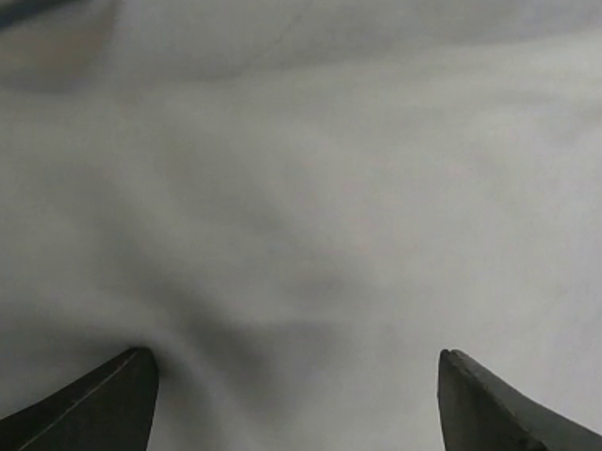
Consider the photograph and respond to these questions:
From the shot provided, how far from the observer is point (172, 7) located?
14.3 centimetres

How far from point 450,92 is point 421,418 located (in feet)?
0.329

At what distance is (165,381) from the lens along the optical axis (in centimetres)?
15.4

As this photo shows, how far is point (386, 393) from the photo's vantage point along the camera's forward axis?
0.184m

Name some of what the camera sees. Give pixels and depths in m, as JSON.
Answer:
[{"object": "cloth", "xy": [286, 192], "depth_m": 0.161}]

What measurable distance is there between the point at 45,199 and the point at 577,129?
163mm

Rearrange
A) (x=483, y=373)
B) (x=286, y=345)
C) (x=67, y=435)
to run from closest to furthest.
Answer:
(x=67, y=435), (x=483, y=373), (x=286, y=345)

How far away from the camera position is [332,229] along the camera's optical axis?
16.8 cm

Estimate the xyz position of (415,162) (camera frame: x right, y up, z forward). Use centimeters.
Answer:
(3.3, 1.8, 17.7)

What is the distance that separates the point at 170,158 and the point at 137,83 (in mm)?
18

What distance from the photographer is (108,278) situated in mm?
145

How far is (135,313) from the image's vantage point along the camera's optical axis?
0.487 ft

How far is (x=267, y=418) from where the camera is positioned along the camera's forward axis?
167 mm

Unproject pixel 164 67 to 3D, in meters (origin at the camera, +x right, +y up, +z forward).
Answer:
(-0.031, 0.036, 0.144)

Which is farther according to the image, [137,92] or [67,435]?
[137,92]

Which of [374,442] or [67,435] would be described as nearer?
[67,435]

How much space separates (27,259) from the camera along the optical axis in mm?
137
